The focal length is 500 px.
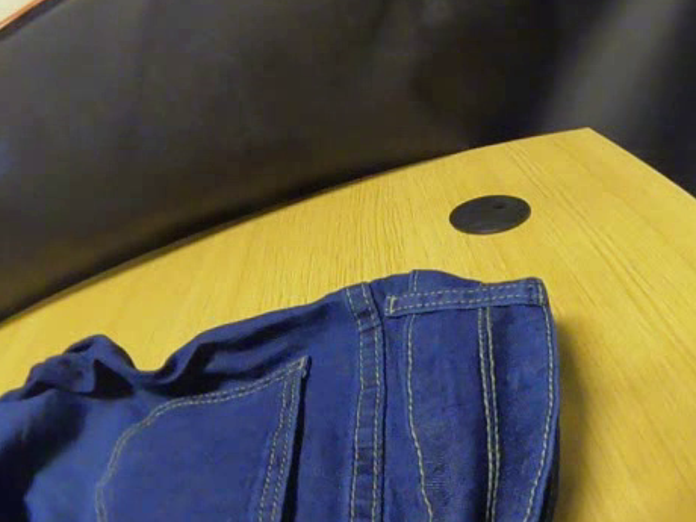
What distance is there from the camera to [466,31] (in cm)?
38.2

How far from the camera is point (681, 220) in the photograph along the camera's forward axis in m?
0.265

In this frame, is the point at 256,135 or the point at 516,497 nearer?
the point at 516,497

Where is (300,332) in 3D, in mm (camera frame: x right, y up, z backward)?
(-23, -37, -225)

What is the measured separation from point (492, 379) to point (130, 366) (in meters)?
0.184

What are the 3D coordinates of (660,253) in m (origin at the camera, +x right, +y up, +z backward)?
(0.179, 0.011, -0.242)

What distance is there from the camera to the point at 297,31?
37.2cm

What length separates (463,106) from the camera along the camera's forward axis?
426 mm

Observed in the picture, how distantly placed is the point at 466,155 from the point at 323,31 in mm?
192

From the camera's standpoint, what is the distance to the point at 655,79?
40.1 centimetres

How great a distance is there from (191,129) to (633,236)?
372 millimetres

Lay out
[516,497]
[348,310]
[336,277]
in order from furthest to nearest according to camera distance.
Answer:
[336,277]
[348,310]
[516,497]

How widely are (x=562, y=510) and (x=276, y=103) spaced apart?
1.314 ft

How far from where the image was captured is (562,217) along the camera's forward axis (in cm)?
30.8

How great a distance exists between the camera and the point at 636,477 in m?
0.134

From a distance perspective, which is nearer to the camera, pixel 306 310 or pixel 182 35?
pixel 306 310

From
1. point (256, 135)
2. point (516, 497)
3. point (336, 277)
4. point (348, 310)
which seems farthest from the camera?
point (256, 135)

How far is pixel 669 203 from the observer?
0.938 ft

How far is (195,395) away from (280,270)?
0.483 feet

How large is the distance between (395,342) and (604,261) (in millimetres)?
144

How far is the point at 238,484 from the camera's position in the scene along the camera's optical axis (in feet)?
0.552

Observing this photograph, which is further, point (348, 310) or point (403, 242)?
point (403, 242)

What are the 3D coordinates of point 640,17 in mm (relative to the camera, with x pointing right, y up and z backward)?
(260, 299, -368)
